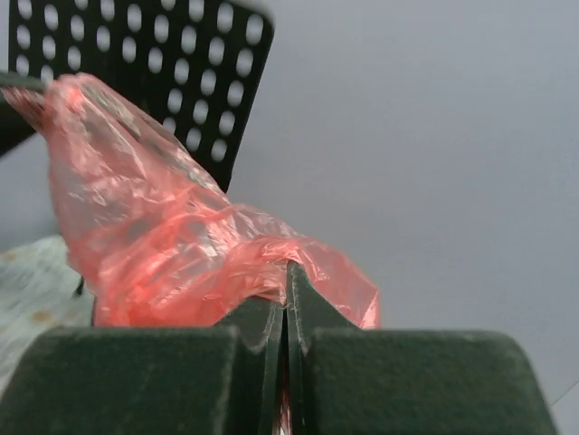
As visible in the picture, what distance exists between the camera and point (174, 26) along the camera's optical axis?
491mm

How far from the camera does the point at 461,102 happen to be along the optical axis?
54.9 cm

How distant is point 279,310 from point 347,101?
585mm

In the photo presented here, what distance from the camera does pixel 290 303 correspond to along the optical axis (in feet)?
0.320

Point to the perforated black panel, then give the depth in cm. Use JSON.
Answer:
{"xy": [135, 54], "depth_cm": 51.5}

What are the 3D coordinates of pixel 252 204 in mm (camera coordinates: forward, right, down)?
(752, -78, -36)

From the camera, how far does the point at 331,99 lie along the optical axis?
62.9 centimetres

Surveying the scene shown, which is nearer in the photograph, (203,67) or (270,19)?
(270,19)

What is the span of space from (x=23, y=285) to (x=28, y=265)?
7.3 cm

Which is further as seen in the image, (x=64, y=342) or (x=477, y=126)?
(x=477, y=126)

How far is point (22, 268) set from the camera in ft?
2.790

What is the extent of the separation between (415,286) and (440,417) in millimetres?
660

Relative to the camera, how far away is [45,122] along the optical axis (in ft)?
0.621

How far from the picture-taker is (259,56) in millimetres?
478

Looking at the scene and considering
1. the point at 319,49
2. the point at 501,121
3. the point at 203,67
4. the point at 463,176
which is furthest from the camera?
the point at 319,49

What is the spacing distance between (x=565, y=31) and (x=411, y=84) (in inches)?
8.06

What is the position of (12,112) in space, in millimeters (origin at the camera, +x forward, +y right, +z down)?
(186, -147, -57)

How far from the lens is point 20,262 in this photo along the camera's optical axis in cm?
86.5

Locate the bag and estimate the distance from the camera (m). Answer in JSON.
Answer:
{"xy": [162, 245], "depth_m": 0.191}
